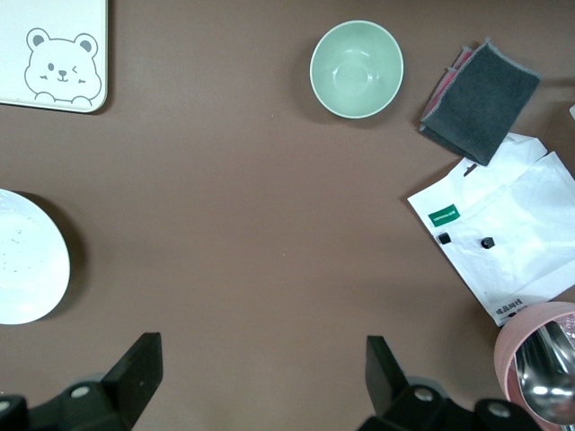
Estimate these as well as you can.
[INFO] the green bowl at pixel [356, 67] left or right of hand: right
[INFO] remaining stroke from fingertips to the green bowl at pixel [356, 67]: 35.3 centimetres
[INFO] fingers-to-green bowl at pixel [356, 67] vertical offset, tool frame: up: 23.1 centimetres
